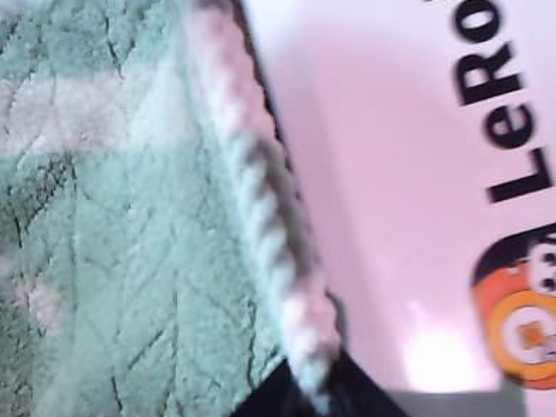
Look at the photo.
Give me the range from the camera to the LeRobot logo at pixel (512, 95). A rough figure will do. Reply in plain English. From the viewpoint of this photo, the LeRobot logo at pixel (512, 95) is 0.21 m away.
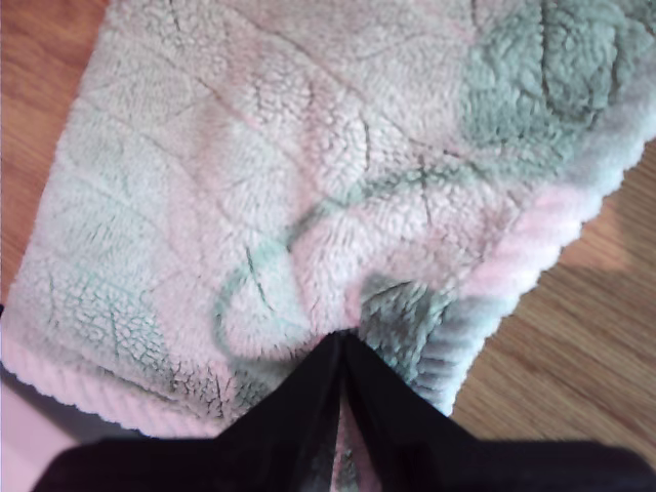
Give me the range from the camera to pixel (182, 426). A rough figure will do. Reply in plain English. From the viewpoint of this photo, pixel (182, 426) is 0.14 m away.
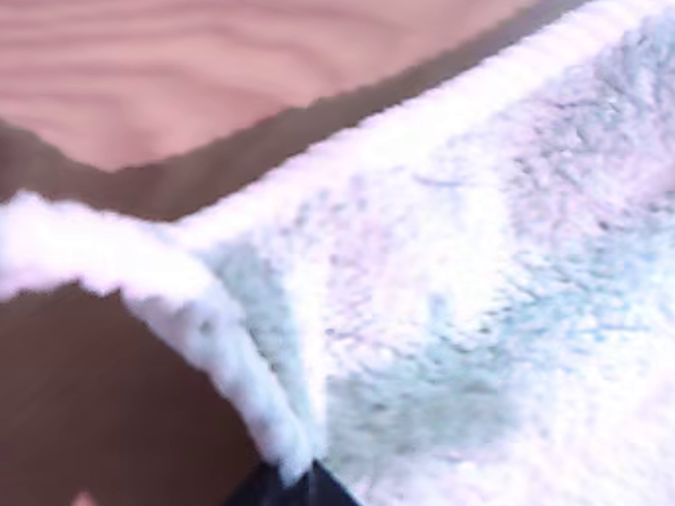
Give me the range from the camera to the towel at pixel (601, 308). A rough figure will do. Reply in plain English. From the viewpoint of this photo, the towel at pixel (601, 308) is 0.21 m away.
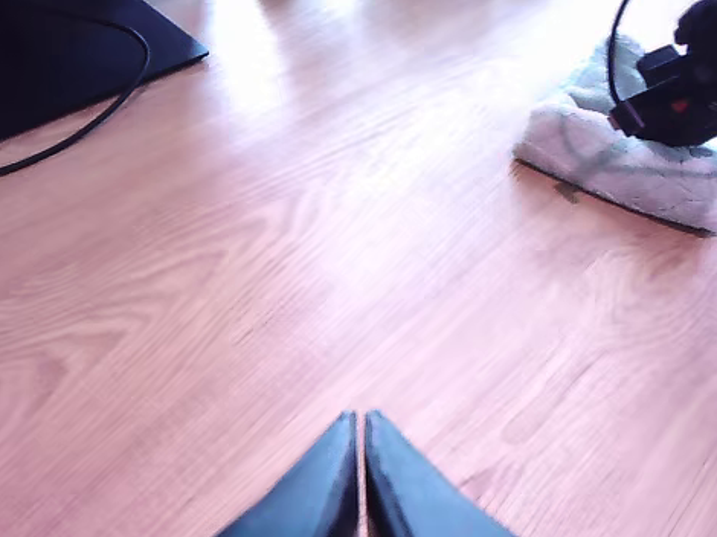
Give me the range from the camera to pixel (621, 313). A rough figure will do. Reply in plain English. From the viewpoint of this photo, pixel (621, 313) is 0.38 m away.
